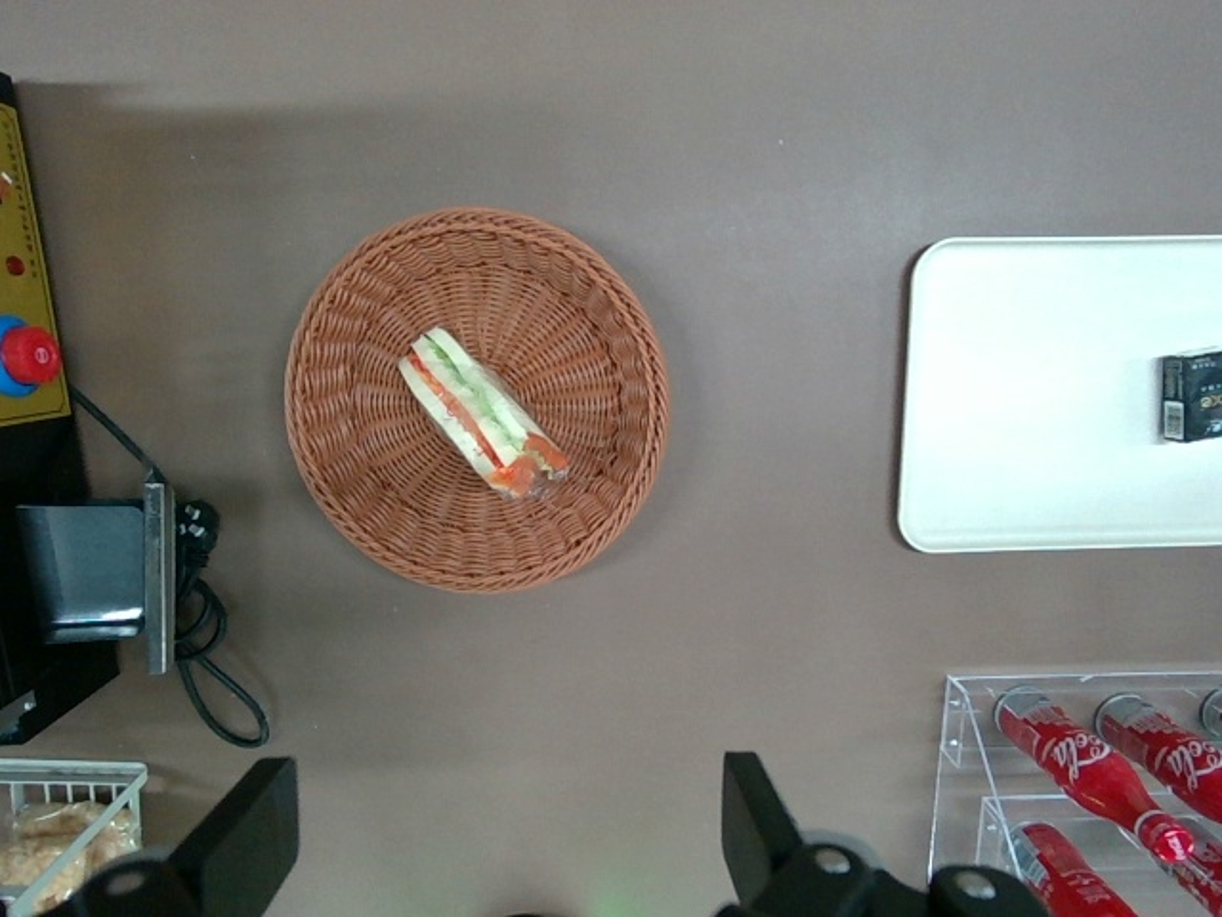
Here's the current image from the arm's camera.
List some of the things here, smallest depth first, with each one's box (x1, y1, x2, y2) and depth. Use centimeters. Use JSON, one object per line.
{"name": "wrapped sandwich", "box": [399, 327, 569, 499], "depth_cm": 52.3}
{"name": "red soda bottle", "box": [995, 688, 1191, 862], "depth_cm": 58.7}
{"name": "brown wicker basket", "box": [286, 208, 668, 592], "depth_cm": 59.2}
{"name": "red soda bottle", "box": [1096, 693, 1222, 820], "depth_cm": 59.6}
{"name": "white tray", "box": [897, 237, 1222, 552], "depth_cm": 63.2}
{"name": "white plastic basket", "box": [0, 758, 147, 917], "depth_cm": 66.8}
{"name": "wrapped sandwich", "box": [0, 800, 139, 913], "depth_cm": 67.0}
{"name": "clear plastic bin", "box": [928, 672, 1222, 917], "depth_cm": 70.3}

